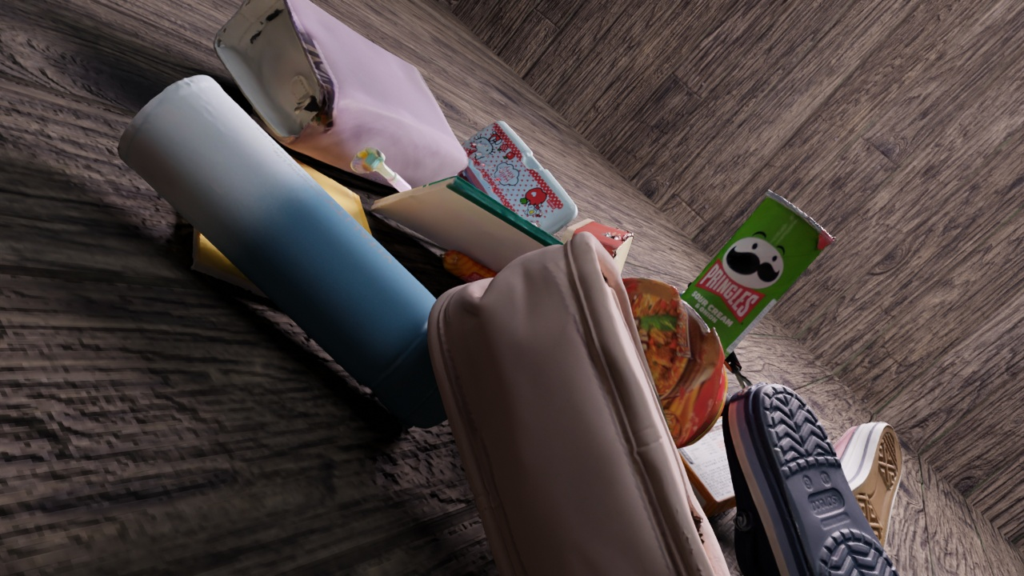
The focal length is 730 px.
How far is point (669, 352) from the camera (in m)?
0.53
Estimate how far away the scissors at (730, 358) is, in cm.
85.9
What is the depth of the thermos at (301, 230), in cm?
39.5
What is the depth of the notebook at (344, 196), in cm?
50.3
